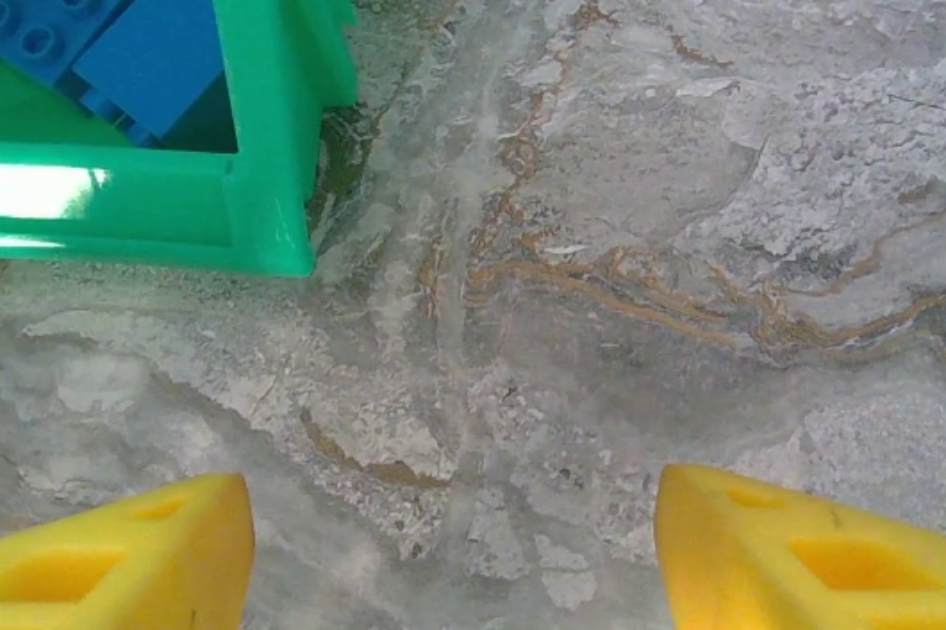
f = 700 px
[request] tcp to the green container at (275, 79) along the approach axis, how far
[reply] 58 millimetres
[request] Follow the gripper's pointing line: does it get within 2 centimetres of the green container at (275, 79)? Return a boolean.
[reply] false
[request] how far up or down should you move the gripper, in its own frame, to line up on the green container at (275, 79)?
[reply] up by 44 millimetres
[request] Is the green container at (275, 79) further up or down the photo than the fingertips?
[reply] up
